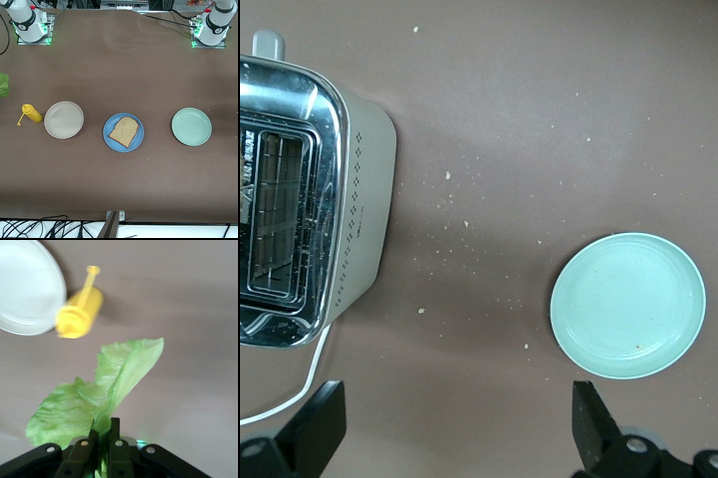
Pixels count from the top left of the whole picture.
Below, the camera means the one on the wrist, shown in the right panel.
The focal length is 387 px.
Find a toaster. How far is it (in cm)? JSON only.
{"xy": [356, 199], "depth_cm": 35.9}
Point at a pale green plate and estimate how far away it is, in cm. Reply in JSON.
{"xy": [628, 304], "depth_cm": 51.4}
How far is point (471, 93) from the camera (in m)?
0.473
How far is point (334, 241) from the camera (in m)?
0.331
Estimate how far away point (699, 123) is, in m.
0.472
